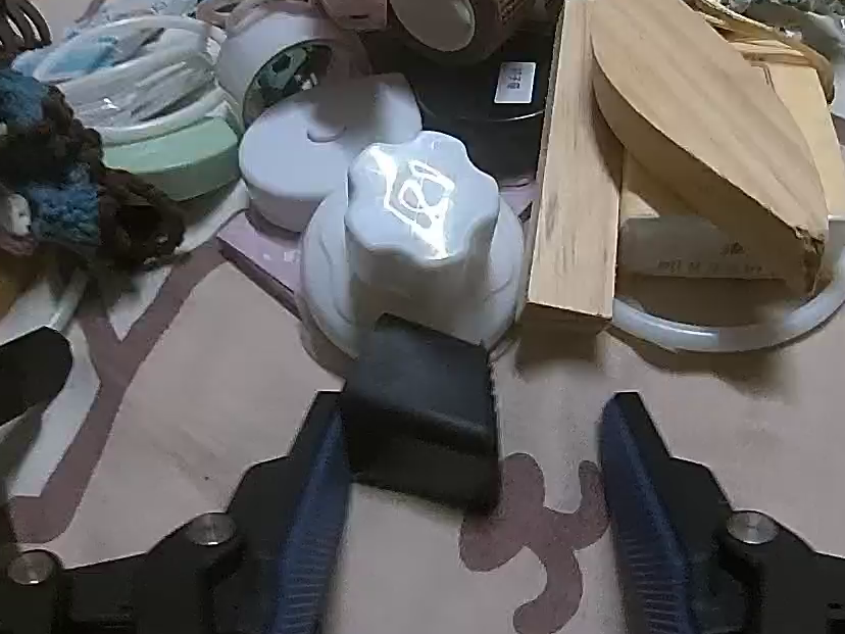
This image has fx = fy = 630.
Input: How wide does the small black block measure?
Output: 27 mm.
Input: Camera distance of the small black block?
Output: 105 mm.
